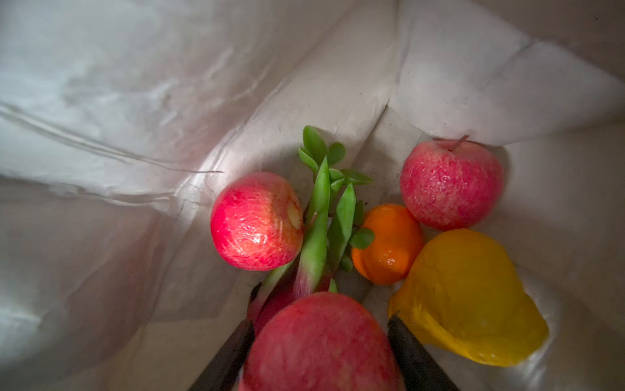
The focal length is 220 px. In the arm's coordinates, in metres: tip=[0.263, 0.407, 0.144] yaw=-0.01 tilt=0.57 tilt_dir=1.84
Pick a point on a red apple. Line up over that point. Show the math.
Red apple: pixel (321, 349)
Where the gripper would land: (315, 329)
Gap right in the image ≈ 0.007 m
Gap up in the image ≈ 0.006 m (measured parallel to the ground, though from here the point appears below the landing spot)
Image right, in the arm's axes = (cos(yaw), sin(yaw)) = (cos(-0.01), sin(-0.01)) = (1.000, -0.010)
Image up, in the arm's axes = (-sin(yaw), cos(yaw)) = (0.010, 1.000)
Move = gap right · image right + gap up · image up = 0.007 · (1.000, -0.010) + 0.006 · (0.010, 1.000) = (0.007, 0.006) m
Goal = tip + move = (0.263, 0.407) + (0.007, 0.006) = (0.270, 0.413) m
Distance to move = √(0.007² + 0.006²) = 0.009 m
Lined up before the move (within 0.02 m)? 0.009 < 0.02, so yes
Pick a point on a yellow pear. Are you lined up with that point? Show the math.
Yellow pear: pixel (466, 297)
Where the gripper would land: (315, 329)
Gap right in the image ≈ 0.071 m
Gap up in the image ≈ 0.008 m
Image right, in the arm's axes = (cos(yaw), sin(yaw)) = (cos(-0.01), sin(-0.01)) = (1.000, -0.010)
Image up, in the arm's axes = (-sin(yaw), cos(yaw)) = (0.010, 1.000)
Move = gap right · image right + gap up · image up = 0.071 · (1.000, -0.010) + 0.008 · (0.010, 1.000) = (0.071, 0.007) m
Goal = tip + move = (0.263, 0.407) + (0.071, 0.007) = (0.334, 0.414) m
Distance to move = √(0.071² + 0.007²) = 0.071 m
Lined up (within 0.02 m)? 0.071 ≥ 0.02, so no
